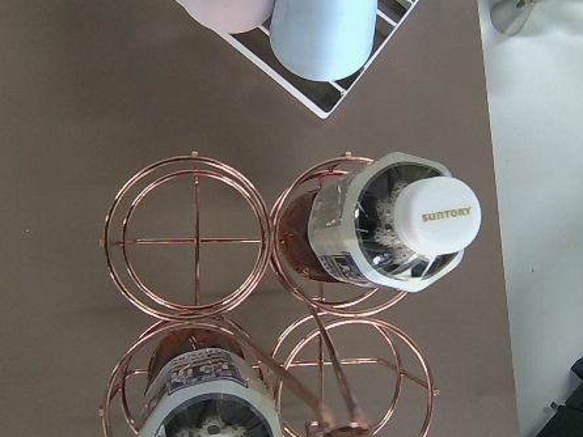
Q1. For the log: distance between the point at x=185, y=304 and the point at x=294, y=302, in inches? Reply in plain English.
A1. The straight-line distance between the point at x=185, y=304 and the point at x=294, y=302 is 3.5 inches.

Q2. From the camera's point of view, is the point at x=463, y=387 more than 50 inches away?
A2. No.

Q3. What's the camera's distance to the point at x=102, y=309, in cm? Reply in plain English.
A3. The distance between the lens and the point at x=102, y=309 is 48.2 centimetres.

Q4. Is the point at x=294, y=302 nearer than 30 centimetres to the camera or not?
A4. No.

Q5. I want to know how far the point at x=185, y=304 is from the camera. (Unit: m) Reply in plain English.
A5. The point at x=185, y=304 is at a depth of 0.492 metres.

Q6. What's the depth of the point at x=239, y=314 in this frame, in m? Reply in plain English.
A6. The estimated depth of the point at x=239, y=314 from the camera is 0.498 metres.

